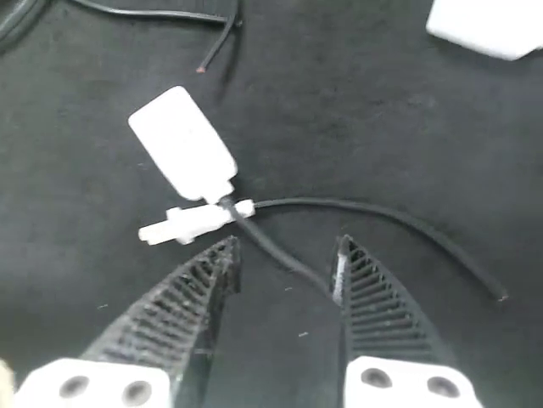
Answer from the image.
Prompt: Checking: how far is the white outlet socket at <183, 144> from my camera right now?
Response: Roughly 7.1 in from the viewpoint.

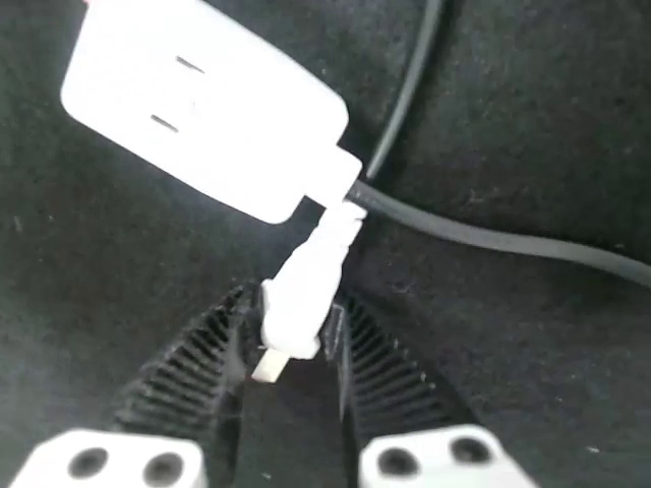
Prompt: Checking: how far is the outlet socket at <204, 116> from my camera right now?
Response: Roughly 3.5 in from the viewpoint.

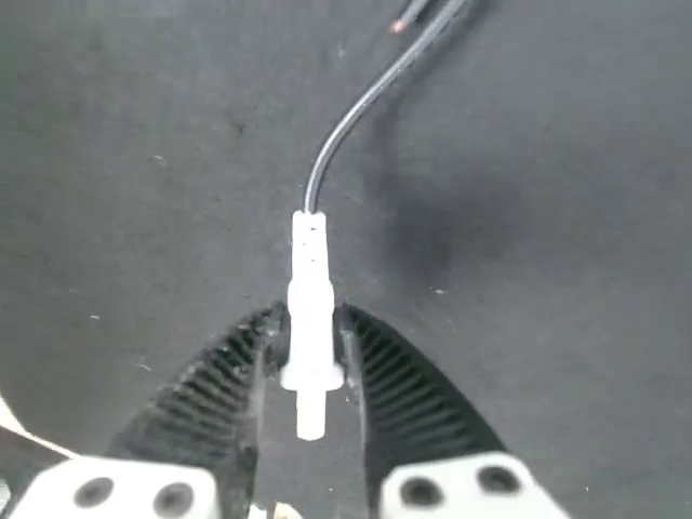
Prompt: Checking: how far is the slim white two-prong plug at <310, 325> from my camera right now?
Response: Roughly 4.9 in from the viewpoint.

